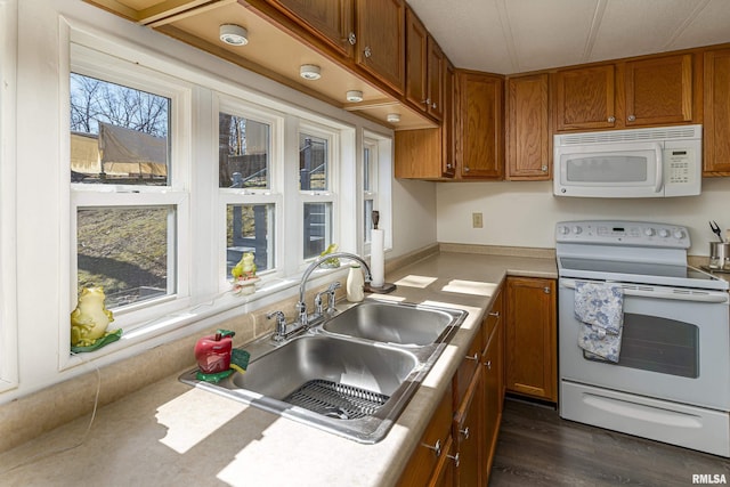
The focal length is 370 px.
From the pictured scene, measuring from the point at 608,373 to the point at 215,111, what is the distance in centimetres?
243

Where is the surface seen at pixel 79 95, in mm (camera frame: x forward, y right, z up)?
(943, -723, 375)

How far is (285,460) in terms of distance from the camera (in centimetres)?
68

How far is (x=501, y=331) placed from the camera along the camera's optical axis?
2.26 metres

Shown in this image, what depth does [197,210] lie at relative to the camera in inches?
47.2

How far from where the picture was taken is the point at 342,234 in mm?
2078

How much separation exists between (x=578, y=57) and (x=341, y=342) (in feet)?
7.72

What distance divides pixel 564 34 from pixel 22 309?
8.35ft

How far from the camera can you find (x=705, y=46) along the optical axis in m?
2.20

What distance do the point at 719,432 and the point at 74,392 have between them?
2774 millimetres

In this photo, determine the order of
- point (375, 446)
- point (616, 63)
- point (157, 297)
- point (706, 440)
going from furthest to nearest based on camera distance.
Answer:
point (616, 63)
point (706, 440)
point (157, 297)
point (375, 446)

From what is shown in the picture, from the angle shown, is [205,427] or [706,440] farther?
[706,440]

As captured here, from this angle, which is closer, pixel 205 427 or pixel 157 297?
pixel 205 427

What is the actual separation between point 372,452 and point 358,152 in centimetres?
161

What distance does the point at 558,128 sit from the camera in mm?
2568

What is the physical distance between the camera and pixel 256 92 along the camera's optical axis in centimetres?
132

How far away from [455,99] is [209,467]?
2518mm

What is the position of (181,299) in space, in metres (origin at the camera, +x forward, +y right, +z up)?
(1.17, -0.58, -0.18)

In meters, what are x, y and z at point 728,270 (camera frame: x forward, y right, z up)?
(2.23, 2.18, -0.16)

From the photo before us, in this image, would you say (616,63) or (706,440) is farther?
(616,63)

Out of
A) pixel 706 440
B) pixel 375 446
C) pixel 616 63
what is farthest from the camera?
pixel 616 63

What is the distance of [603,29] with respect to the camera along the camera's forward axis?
6.49 feet

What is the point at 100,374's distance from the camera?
852 millimetres
